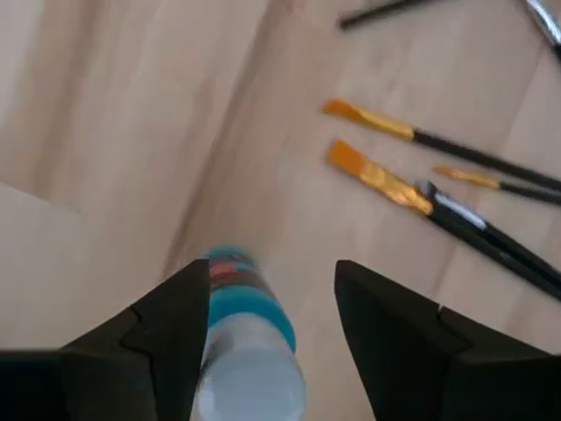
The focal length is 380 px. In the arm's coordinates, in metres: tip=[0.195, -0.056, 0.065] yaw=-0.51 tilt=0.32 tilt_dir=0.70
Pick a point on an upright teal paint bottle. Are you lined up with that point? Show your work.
Upright teal paint bottle: pixel (243, 339)
Where the gripper would land: (243, 245)
Gap right in the picture ≈ -0.012 m
Gap up in the picture ≈ -0.010 m
Picture right, in the arm's axes = (cos(yaw), sin(yaw)) = (cos(-0.51), sin(-0.51)) = (0.873, -0.488)
Picture up, in the arm's axes = (-sin(yaw), cos(yaw)) = (0.488, 0.873)
Move = gap right × picture right + gap up × picture up = -0.012 × (0.873, -0.488) + (-0.010) × (0.488, 0.873) = (-0.015, -0.003) m
Target = tip + move = (0.195, -0.056) + (-0.015, -0.003) = (0.180, -0.059) m
Length of the move = √((-0.015)² + (-0.003)²) = 0.015 m
Lined up (within 0.02 m)? 0.015 < 0.02, so yes
